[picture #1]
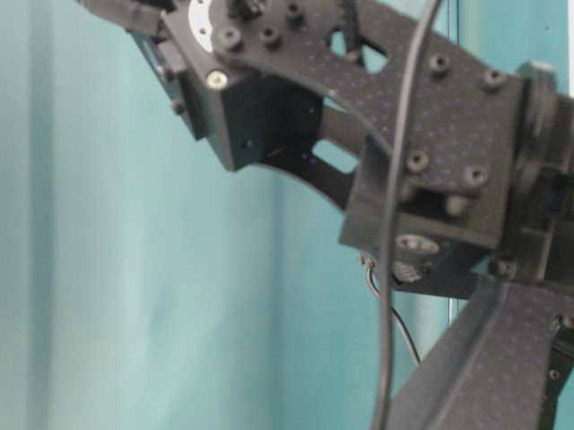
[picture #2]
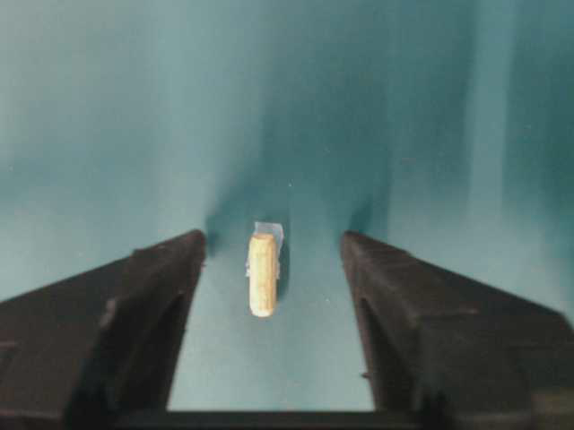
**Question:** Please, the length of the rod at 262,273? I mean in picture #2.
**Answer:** 2.6 cm

